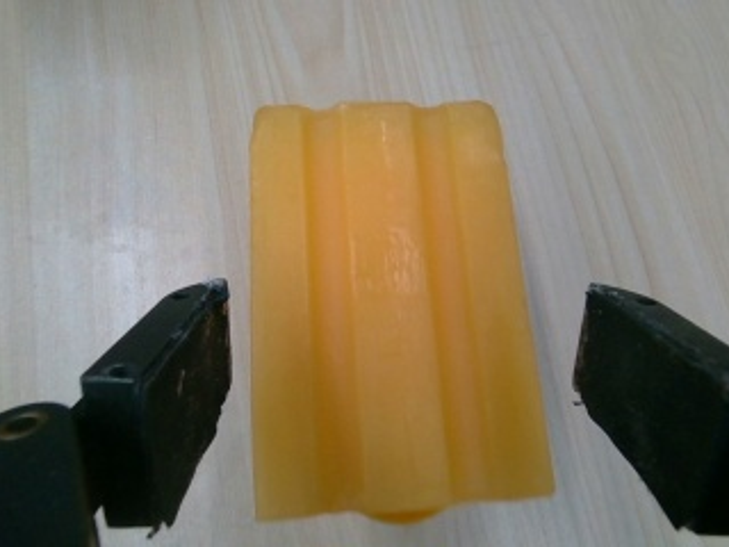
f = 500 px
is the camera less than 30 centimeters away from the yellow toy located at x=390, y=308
Yes

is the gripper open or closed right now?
It's open, with a gap on both sides of the object.

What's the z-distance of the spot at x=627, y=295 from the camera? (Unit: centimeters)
Approximately 9.0 centimeters

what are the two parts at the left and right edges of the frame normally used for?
They're gripper fingers, used for grasping and holding objects.

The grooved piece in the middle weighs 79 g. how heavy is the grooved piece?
It weighs 79 g.

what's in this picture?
A yellow-orange block with lengthwise grooves sits on a pale wood-grain surface, with a black gripper finger on either side.

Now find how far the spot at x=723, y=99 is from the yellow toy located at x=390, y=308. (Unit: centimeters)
Approximately 23.8 centimeters

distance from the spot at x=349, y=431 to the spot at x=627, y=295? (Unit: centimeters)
Approximately 6.6 centimeters

